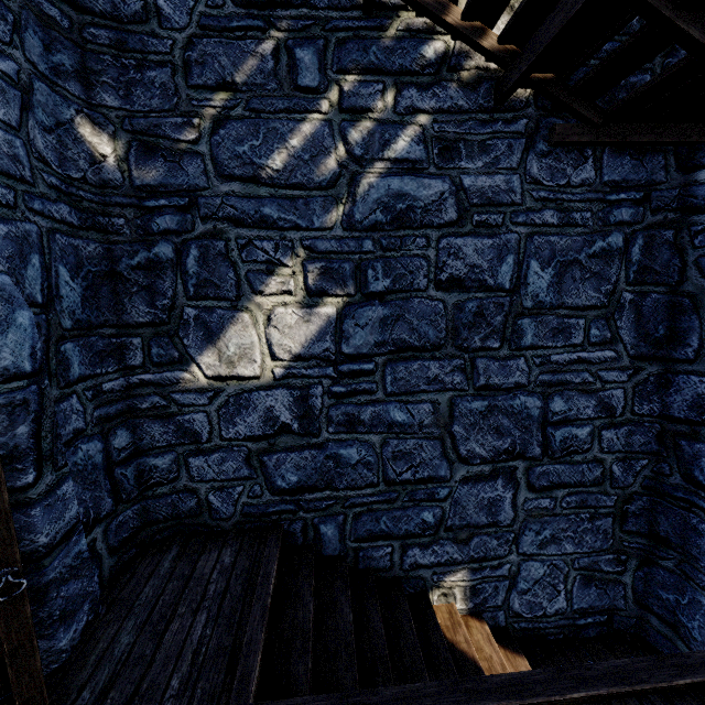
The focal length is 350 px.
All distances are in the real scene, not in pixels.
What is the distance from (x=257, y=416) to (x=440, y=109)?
3616 millimetres

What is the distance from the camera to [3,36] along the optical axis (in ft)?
7.89

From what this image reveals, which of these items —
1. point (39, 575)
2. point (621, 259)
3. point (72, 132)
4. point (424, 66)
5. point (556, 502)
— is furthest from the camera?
point (556, 502)

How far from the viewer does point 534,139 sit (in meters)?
3.58

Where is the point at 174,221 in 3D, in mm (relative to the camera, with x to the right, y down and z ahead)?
(-1724, -1265, 3416)

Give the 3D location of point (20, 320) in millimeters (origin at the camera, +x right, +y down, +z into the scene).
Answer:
(-2011, -197, 2135)

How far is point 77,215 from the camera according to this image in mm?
3027

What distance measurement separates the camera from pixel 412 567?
4191 mm

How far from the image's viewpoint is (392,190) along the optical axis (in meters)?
3.54

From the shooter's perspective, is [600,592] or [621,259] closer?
[621,259]

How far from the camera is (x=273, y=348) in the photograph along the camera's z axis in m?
3.68

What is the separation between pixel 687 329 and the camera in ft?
12.3

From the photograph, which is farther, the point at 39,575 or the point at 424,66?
the point at 424,66

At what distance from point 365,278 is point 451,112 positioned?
5.94 feet

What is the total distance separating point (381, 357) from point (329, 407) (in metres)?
0.78

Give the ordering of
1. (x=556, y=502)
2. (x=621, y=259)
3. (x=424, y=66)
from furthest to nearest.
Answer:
(x=556, y=502)
(x=621, y=259)
(x=424, y=66)

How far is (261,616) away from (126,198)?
3843mm

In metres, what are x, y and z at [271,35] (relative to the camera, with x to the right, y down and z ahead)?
(-0.75, -2.92, 3.25)

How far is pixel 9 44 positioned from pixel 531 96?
432cm

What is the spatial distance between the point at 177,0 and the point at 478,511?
596 centimetres

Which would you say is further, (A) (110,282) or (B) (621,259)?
(B) (621,259)

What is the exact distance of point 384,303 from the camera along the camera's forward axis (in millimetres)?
3699

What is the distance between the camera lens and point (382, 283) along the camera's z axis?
3668 mm
